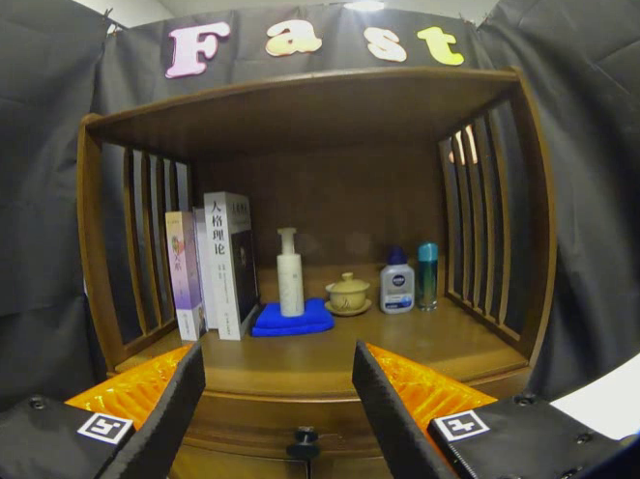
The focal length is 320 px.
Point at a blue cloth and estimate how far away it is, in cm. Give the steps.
Pixel: (316, 320)
Edges: (255, 322), (330, 313)
Apparent size = √((330 − 255)² + (322 − 313)²) = 76 px
Real size ≈ 12.3 cm
Depth = focal length × real size ÷ apparent size = 320 × 12.3 ÷ 76 = 51.8 cm
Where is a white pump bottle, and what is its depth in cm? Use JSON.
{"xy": [290, 260], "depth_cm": 54.4}
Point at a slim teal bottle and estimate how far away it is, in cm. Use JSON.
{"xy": [427, 252], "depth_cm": 50.7}
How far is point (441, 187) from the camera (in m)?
0.59
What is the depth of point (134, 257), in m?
0.43
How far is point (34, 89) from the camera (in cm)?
68.8
